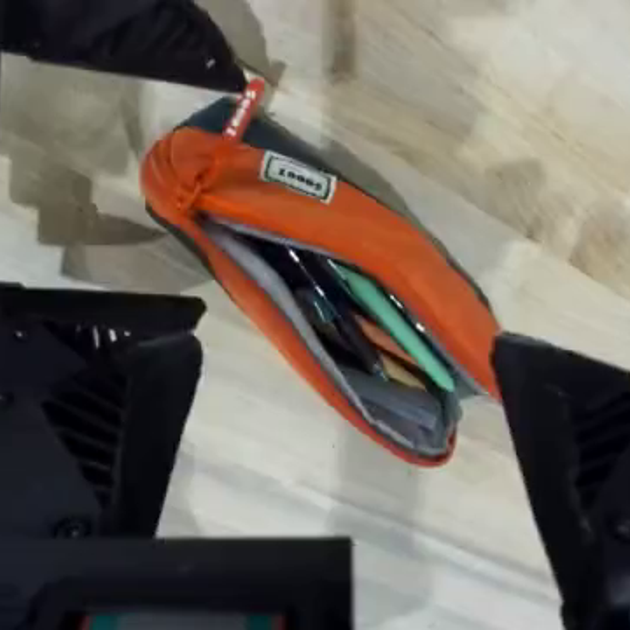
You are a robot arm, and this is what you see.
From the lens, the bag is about 34 cm away.
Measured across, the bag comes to 9 cm.
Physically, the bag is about 22 cm in length.
